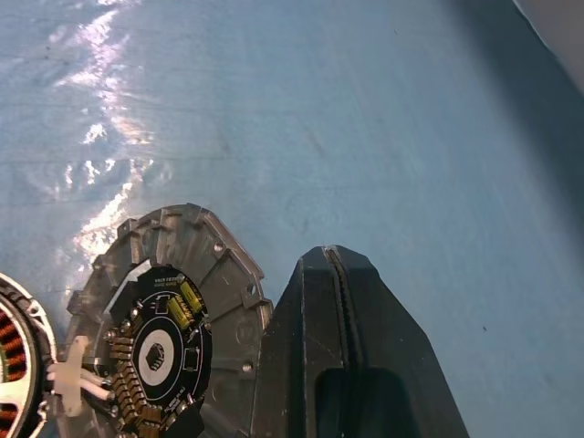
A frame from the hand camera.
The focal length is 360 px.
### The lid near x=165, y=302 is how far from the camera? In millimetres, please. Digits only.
130

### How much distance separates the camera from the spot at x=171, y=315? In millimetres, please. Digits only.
127

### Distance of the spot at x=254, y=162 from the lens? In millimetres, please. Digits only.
253

